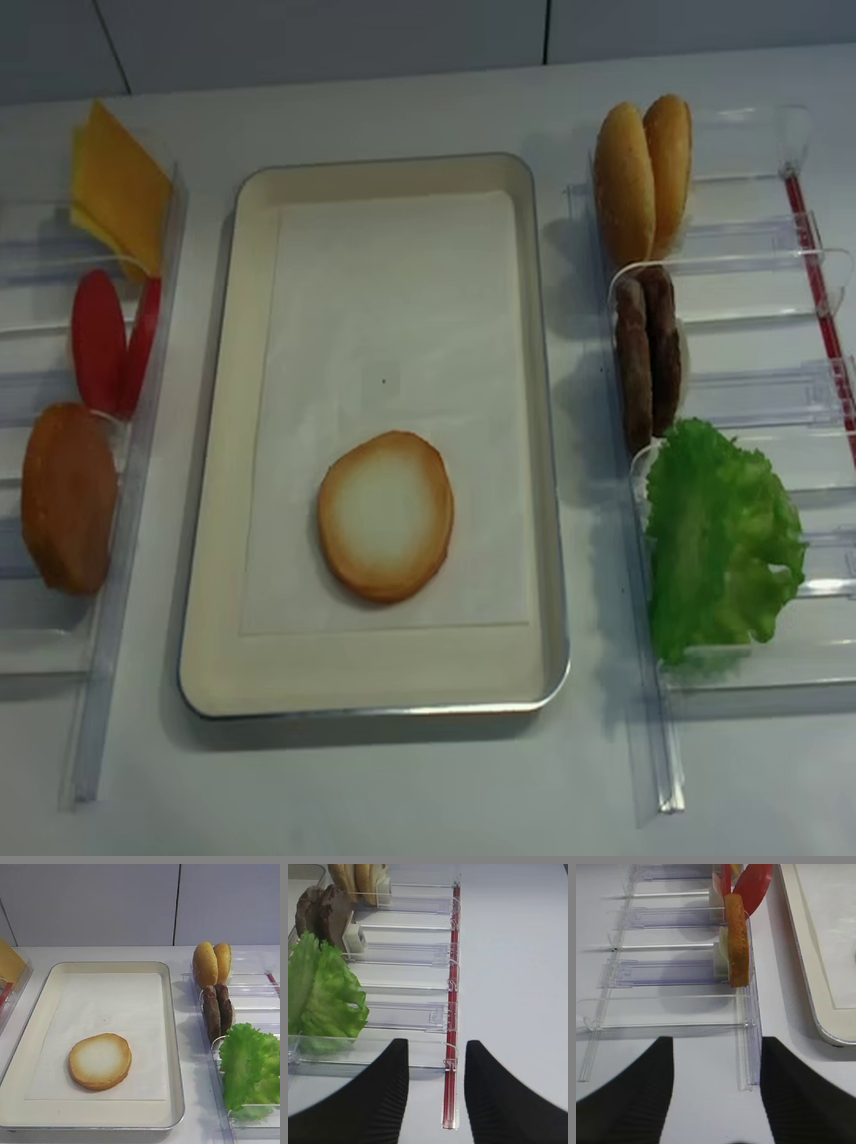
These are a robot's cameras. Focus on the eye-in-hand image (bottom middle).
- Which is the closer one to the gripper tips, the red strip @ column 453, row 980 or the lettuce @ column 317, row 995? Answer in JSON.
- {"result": "lettuce"}
